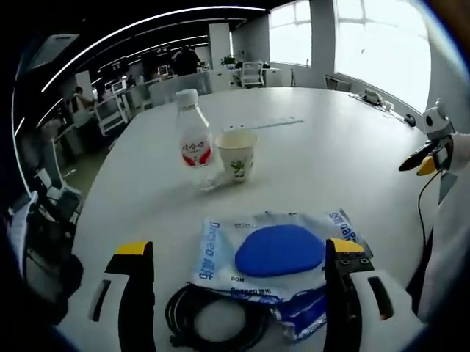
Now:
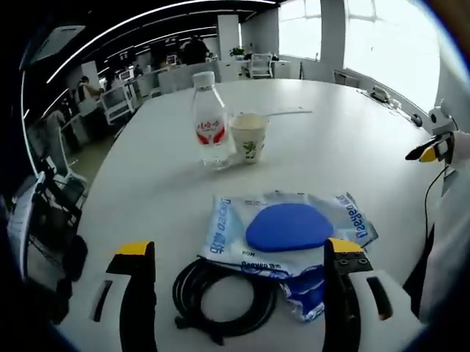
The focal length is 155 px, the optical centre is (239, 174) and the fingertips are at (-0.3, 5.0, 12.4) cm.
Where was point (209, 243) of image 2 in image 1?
[198, 269]
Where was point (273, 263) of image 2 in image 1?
[263, 288]
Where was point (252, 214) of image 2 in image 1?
[241, 238]
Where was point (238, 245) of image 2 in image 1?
[227, 271]
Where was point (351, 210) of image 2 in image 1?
[345, 229]
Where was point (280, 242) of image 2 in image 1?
[270, 267]
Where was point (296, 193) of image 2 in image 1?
[287, 214]
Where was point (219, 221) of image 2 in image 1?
[207, 247]
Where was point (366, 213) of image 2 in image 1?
[361, 232]
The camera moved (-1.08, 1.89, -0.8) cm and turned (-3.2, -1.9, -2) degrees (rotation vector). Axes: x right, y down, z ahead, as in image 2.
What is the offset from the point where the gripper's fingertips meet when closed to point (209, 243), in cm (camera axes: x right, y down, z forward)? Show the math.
Match in image 1: (198, 269)
Lens distortion: too large to triangulate
Depth ~ 15.9 cm
Right of the camera ~ -3.4 cm
Down from the camera ~ 7.7 cm
From the fingertips = (right, down, depth) - fingertips = (-3.4, 7.7, 15.9) - (-0.3, 5.0, 12.4) = (-3.1, 2.7, 3.5) cm
Between the fingers? no
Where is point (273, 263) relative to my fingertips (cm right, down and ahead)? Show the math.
Match in image 1: (263, 288)
Lens distortion: too large to triangulate
Depth ~ 14.2 cm
Right of the camera ~ 3.6 cm
Down from the camera ~ 9.5 cm
From the fingertips = (right, down, depth) - fingertips = (3.6, 9.5, 14.2) - (-0.3, 5.0, 12.4) = (3.9, 4.5, 1.8) cm
Between the fingers? no
